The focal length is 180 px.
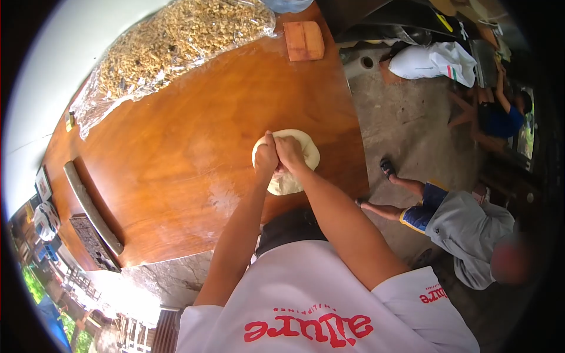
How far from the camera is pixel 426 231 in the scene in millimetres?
842

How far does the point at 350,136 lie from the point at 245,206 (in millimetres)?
409

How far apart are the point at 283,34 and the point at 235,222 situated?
0.514 m

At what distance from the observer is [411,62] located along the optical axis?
0.909 m

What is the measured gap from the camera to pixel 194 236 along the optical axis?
0.623 m

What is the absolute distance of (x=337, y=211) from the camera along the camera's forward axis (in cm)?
30.7

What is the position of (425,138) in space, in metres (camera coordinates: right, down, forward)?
(1.515, -0.392, 1.440)

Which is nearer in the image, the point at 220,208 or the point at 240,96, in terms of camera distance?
the point at 240,96

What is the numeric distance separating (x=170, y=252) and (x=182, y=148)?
48.3 cm

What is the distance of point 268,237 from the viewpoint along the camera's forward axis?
51.9 cm

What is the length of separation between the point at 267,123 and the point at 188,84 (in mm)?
272

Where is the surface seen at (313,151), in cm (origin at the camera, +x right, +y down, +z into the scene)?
(9.0, -6.8, 51.9)

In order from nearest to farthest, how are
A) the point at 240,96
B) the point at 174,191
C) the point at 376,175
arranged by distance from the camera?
the point at 240,96, the point at 174,191, the point at 376,175

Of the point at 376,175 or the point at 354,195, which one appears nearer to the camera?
the point at 354,195

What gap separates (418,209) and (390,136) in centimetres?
70.2

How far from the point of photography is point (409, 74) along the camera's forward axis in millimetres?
1026

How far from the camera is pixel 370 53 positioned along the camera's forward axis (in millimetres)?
1114

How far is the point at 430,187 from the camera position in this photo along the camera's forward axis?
97.1 cm

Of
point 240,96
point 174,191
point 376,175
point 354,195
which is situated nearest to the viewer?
point 240,96

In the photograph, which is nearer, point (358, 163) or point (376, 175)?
point (358, 163)

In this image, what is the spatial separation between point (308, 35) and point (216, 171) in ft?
1.664

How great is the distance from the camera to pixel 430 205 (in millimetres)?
946

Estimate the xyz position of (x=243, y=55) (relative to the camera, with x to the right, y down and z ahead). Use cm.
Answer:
(-11.0, -34.1, 42.7)
